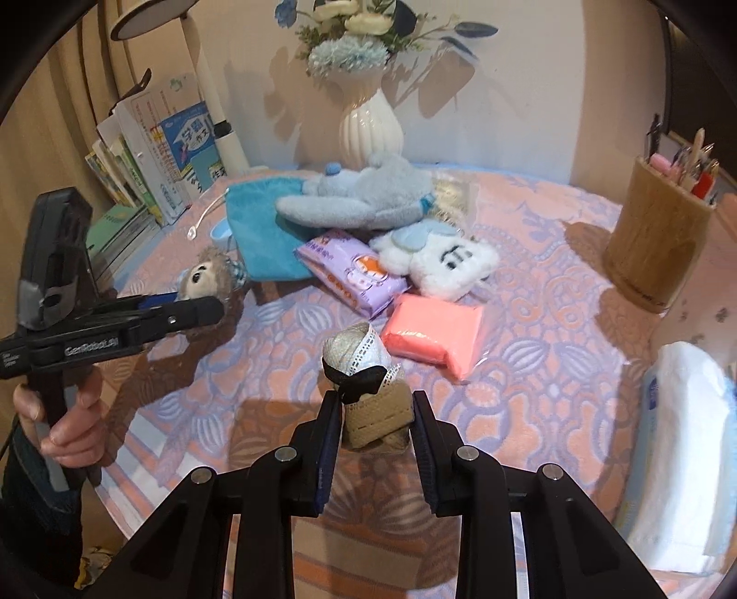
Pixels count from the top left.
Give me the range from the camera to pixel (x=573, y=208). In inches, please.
10.4 inches

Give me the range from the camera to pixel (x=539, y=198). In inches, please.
11.1 inches

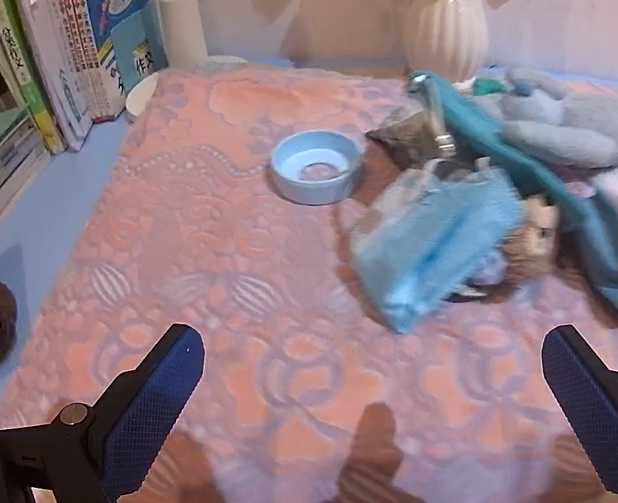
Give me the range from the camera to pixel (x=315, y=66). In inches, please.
18.5 inches

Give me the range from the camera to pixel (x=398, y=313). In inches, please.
8.0 inches

